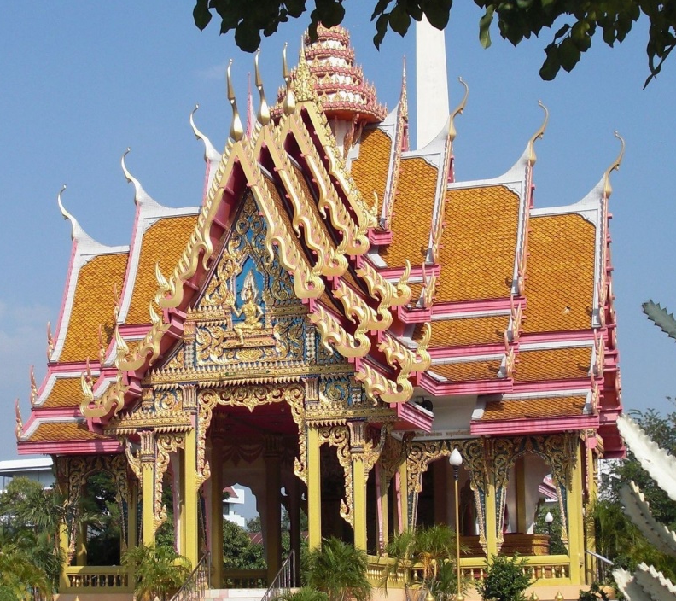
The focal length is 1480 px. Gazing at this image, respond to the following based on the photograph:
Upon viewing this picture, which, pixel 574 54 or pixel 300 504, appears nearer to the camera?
pixel 574 54

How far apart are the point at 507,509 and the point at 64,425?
7843mm

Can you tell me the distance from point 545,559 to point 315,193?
6.58m

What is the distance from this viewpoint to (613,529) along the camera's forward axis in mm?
20304

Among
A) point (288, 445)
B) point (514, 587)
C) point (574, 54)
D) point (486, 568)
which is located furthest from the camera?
point (288, 445)

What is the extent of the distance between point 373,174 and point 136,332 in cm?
515

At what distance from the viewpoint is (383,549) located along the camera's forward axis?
2064 cm

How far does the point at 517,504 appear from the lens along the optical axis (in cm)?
2570

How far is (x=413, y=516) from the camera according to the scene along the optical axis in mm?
22049

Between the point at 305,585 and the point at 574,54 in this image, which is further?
the point at 305,585

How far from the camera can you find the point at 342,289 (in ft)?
67.9

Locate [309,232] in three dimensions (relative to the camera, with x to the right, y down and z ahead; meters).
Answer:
(-0.41, -0.96, 21.03)

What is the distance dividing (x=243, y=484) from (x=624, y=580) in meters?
22.9

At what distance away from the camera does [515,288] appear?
79.9 feet

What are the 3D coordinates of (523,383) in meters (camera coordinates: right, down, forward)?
(2.92, 1.31, 23.36)

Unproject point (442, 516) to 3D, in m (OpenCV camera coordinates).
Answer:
(1.80, 3.70, 25.42)

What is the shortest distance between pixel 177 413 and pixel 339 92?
32.2ft

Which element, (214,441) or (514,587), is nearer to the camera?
(514,587)

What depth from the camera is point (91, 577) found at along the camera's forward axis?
77.4 feet

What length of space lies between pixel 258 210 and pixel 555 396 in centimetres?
551

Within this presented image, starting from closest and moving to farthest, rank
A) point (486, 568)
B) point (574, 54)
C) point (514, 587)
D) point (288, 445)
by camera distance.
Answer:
point (574, 54), point (514, 587), point (486, 568), point (288, 445)

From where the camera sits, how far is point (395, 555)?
20701 mm

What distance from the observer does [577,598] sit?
68.5 feet
